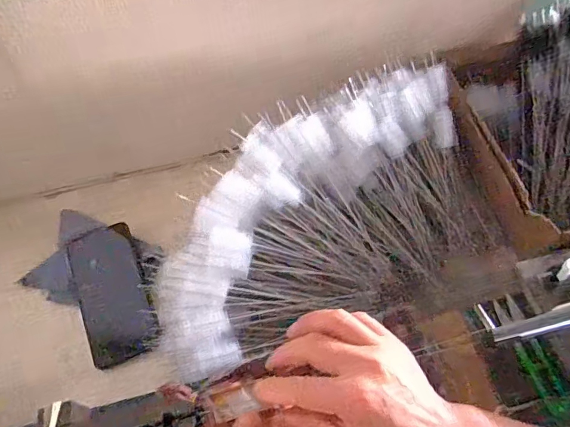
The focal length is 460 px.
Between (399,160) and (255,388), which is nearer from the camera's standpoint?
(255,388)

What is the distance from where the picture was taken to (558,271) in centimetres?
43.1

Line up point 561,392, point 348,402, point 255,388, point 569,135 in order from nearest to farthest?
point 348,402, point 255,388, point 561,392, point 569,135

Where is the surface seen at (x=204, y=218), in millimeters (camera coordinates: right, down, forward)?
(-74, 5, 423)

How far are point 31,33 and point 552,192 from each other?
0.60 metres

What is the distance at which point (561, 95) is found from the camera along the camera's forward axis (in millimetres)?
553

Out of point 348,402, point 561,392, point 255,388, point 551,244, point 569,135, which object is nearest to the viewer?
point 348,402

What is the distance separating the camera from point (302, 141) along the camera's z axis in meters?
0.46

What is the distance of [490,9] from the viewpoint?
0.58 metres

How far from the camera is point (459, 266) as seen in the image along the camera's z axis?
52.6 centimetres

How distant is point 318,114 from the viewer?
1.534ft

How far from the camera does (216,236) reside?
1.397ft

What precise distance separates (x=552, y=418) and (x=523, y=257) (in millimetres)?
165

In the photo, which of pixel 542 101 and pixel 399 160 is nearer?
pixel 399 160

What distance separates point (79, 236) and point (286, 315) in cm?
28.3

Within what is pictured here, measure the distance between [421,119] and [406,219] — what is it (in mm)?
113

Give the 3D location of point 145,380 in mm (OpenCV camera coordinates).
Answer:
(-150, 180, 499)

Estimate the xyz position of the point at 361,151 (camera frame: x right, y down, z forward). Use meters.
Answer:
(0.082, -0.067, 0.489)

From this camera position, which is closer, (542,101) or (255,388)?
(255,388)

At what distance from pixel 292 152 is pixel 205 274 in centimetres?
14.4

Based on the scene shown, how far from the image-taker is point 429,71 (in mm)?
556

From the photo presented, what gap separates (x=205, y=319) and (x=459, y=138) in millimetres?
358

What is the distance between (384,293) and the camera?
49.6 cm
